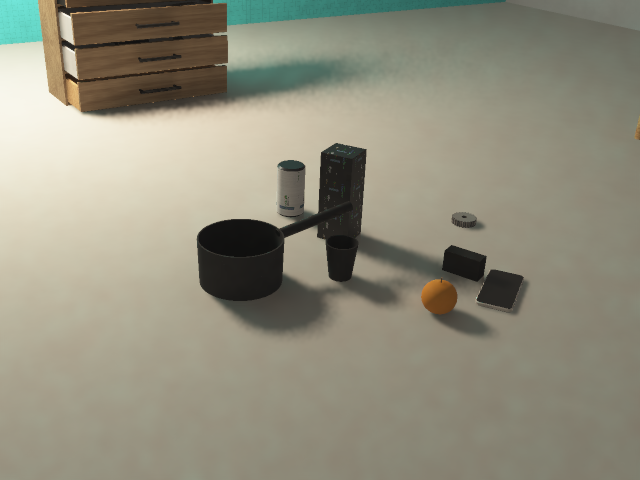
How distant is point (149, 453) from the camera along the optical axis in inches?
41.89

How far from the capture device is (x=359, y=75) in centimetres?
301.1

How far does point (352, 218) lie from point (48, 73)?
145.3 cm

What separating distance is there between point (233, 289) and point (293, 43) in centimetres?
228.8

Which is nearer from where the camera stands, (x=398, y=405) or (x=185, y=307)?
(x=398, y=405)

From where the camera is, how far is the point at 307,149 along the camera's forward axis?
7.260 ft

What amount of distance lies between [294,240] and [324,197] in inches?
4.71

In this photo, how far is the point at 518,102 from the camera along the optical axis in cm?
275.6

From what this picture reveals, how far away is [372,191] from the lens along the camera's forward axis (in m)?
1.950

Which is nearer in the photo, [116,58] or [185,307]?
[185,307]

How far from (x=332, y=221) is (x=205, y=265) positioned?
0.345 metres

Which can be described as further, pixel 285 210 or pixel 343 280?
pixel 285 210

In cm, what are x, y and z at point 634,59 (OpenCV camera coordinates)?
(145.1, -83.3, 348.5)

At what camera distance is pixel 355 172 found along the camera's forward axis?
1.609m

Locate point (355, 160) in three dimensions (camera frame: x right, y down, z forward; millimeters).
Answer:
(75, -168, 1593)

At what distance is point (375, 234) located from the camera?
1724 millimetres

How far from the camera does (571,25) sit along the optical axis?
4196 millimetres
